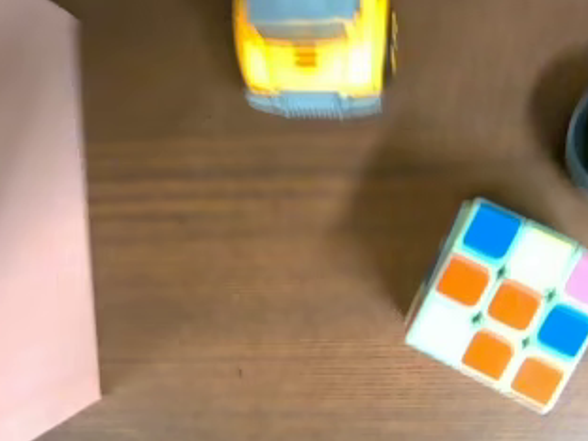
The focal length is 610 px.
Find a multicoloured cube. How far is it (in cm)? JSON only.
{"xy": [519, 291], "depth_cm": 21.1}
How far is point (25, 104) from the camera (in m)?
0.250
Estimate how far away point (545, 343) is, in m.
0.210
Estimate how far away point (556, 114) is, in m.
0.259
